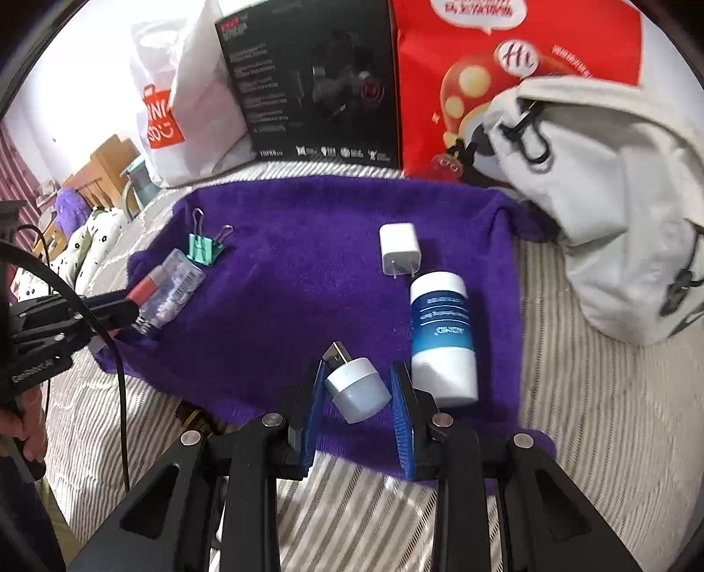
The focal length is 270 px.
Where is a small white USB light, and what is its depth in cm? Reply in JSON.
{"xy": [359, 390], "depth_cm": 10.6}
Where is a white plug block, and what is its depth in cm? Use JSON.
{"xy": [399, 249], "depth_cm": 18.3}
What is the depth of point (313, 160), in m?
0.318
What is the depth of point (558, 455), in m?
0.118
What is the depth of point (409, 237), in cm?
18.8
